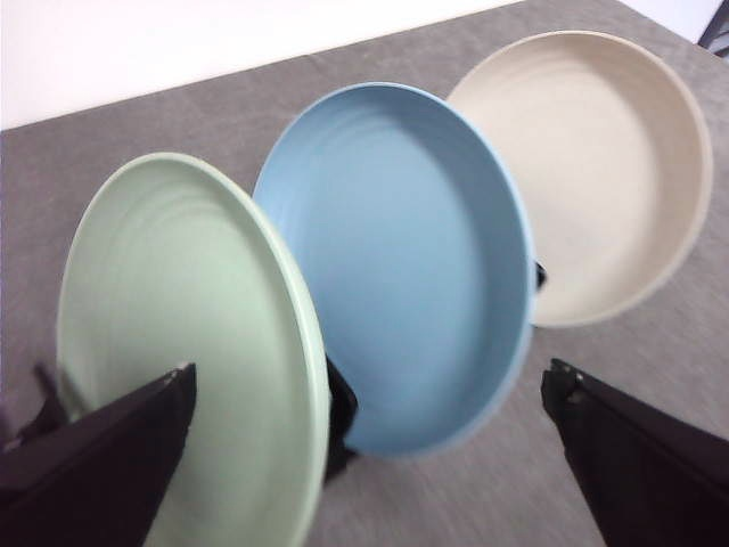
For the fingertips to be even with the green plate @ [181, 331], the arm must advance 114 mm.
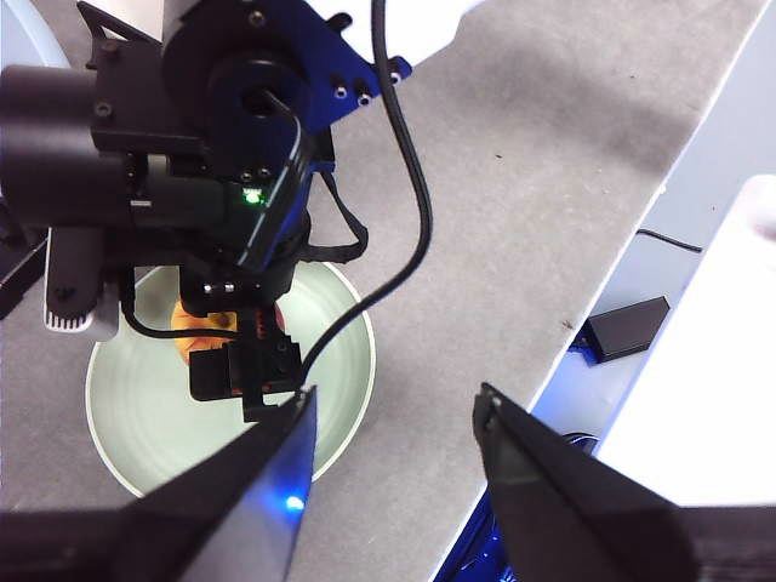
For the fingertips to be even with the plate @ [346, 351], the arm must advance 256 mm.
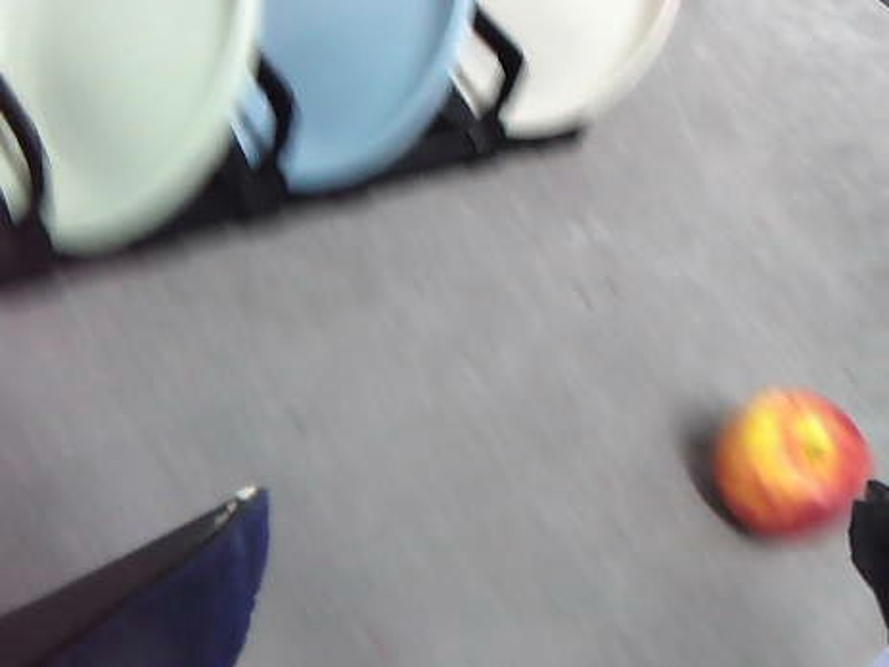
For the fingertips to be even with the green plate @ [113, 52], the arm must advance 325 mm.
